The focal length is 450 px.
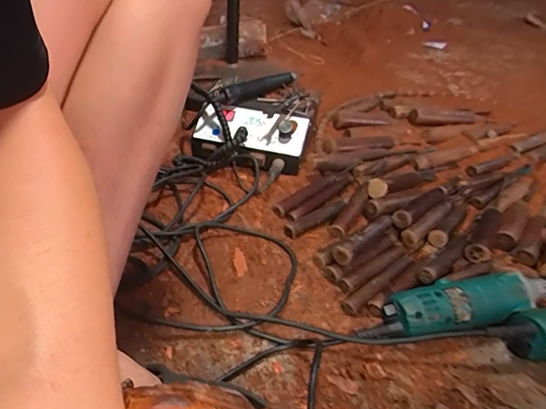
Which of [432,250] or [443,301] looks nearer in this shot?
[443,301]

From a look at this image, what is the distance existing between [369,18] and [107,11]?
1.082 metres

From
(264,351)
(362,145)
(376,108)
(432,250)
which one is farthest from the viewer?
(376,108)

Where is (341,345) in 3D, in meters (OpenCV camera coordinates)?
(0.072, 0.154, 0.492)

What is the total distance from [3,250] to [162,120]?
21.5cm

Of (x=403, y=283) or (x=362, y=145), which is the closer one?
(x=403, y=283)

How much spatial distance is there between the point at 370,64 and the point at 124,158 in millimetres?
905

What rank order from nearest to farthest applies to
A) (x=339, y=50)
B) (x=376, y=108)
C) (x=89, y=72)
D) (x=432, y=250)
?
1. (x=89, y=72)
2. (x=432, y=250)
3. (x=376, y=108)
4. (x=339, y=50)

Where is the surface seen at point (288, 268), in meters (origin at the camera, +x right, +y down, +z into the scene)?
(0.017, 0.081, 0.570)

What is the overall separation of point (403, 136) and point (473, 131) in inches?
4.98

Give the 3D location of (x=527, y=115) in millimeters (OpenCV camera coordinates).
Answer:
(489, -170, 1002)

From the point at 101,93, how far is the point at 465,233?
53.2 cm

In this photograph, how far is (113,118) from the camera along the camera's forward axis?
32.3cm

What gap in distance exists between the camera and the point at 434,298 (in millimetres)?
495

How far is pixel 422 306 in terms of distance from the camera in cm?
48.5

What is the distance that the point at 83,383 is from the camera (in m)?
0.136

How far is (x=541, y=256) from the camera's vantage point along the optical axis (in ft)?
2.006

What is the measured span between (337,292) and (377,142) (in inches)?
13.65

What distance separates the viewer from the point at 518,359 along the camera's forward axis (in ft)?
1.682

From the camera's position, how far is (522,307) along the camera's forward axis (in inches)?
20.36

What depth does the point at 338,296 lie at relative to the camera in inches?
21.60

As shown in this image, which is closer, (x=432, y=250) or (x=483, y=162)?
(x=432, y=250)

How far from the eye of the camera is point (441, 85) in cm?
107.6
